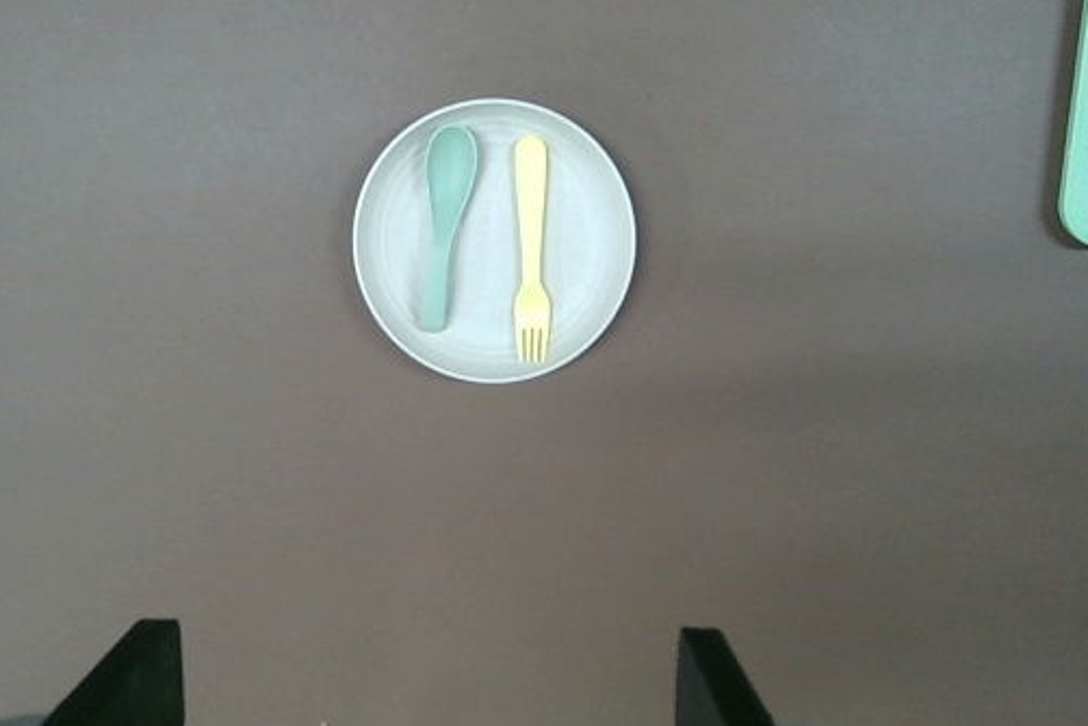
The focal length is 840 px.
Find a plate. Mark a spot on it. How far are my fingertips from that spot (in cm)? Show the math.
Where the fingertips would meet: pixel (430, 675), depth ≈ 16.4 cm
Plate: pixel (590, 219), depth ≈ 60.5 cm
Ahead = object depth − fingertip depth = 60.5 − 16.4 = 44.1 cm
Right of the fingertips ≈ 8.7 cm
Down from the fingertips ≈ -16.2 cm
Distance = √(ahead² + right² + down²) = √(44.1² + 8.7² + (-16.2)²) = 47.8 cm
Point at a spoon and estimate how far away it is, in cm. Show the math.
Location: (449, 163)
Opposite edges: (443, 329), (453, 125)
Apparent span = √((453 − 443)² + (329 − 125)²) = 204 px
Physical span ≈ 14.5 cm
Distance from the camera = focal length × physical span / apparent span = 840 × 14.5 / 204 = 59.7 cm
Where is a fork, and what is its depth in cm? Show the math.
Location: (532, 152)
Opposite edges: (532, 135), (532, 360)
Apparent span = 360 − 135 = 225 px
Physical span ≈ 16.1 cm
Distance from the camera = focal length × physical span / apparent span = 840 × 16.1 / 225 = 60.1 cm
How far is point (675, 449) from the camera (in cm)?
63.9
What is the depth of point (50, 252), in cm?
62.2
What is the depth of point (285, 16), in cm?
58.5
